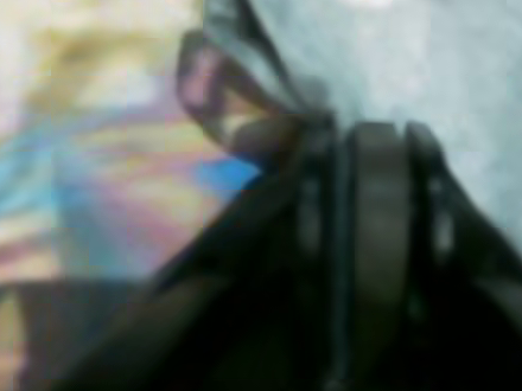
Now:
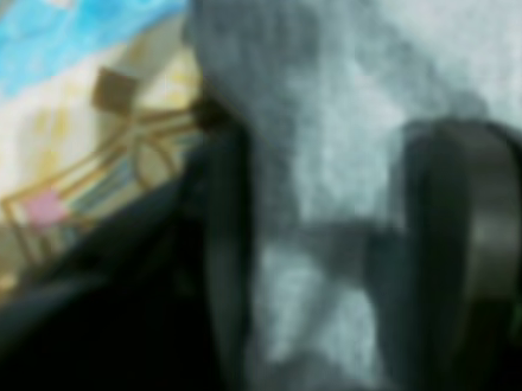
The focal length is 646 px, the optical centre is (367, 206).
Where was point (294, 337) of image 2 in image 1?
out of view
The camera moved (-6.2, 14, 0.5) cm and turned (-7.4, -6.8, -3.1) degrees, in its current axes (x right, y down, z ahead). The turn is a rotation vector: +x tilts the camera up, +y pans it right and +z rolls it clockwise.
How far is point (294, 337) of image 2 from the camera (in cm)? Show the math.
In image 1: out of view, so can't triangulate
Depth ≈ 10.8 cm
